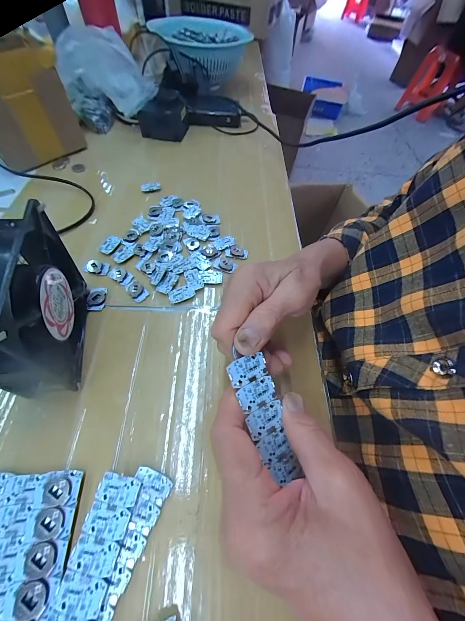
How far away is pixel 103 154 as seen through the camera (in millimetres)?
456

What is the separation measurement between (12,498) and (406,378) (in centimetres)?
30.6

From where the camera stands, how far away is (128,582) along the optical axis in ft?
0.532

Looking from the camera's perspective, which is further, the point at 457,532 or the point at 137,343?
the point at 137,343

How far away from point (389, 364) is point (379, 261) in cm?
10.2

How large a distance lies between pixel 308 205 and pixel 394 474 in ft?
2.236

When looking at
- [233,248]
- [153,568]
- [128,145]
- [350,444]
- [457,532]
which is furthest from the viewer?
[128,145]

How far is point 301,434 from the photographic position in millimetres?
147

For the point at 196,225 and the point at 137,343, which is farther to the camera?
the point at 196,225

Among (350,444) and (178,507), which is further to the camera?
(350,444)

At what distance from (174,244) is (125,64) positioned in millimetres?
330

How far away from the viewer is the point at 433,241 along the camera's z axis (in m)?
0.198

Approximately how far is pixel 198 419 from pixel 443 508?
0.180 metres

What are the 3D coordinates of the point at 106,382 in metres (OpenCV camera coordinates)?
(-0.118, 0.068, 0.226)

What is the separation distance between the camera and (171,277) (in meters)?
0.289

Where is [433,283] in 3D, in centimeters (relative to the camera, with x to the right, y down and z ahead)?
(15.5, -2.1, 18.5)

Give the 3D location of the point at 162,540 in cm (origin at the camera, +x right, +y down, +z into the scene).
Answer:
(-5.1, 16.7, 17.5)

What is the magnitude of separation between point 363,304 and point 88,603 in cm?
30.1

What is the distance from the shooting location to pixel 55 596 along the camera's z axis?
15.1cm

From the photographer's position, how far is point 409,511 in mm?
166

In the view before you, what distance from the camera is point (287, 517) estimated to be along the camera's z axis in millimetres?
106

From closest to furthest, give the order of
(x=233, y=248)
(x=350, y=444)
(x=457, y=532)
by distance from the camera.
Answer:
1. (x=457, y=532)
2. (x=350, y=444)
3. (x=233, y=248)

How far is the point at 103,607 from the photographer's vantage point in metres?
0.154
